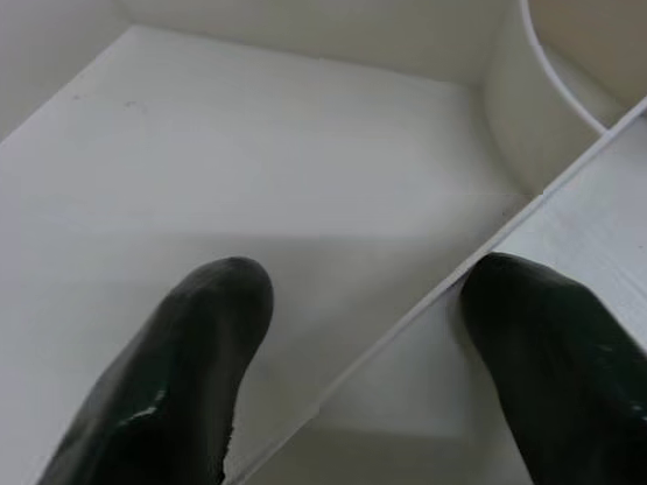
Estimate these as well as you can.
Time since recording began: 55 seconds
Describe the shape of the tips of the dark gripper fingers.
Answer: The fingertips are rounded and blunt.
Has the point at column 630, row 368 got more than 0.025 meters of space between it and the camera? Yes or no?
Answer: Yes
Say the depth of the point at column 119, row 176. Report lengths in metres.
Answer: 0.138 meters
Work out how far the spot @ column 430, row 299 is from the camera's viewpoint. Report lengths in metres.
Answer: 0.102 meters
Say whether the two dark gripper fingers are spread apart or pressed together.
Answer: The two dark fingers are spread apart.
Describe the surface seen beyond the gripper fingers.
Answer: A smooth, plain white surface
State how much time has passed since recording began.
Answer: 55 seconds
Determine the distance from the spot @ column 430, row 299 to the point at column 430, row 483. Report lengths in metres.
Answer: 0.036 meters
